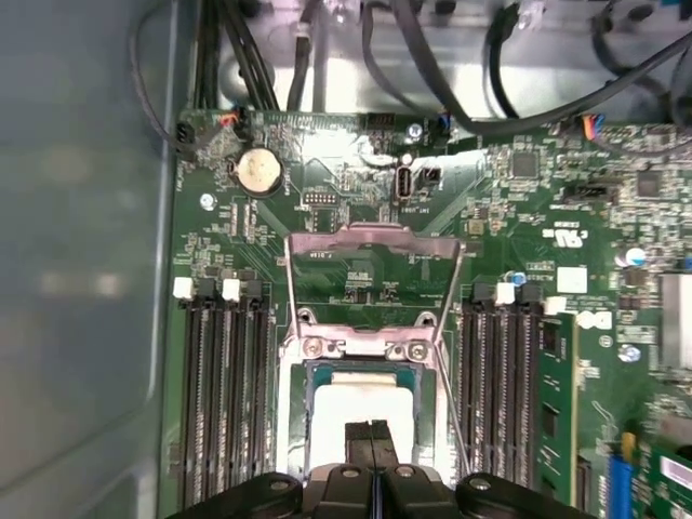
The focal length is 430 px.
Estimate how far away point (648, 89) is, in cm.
19.9
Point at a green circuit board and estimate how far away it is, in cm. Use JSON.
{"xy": [546, 211], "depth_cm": 19.8}
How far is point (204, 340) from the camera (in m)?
0.193
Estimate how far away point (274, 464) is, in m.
0.191
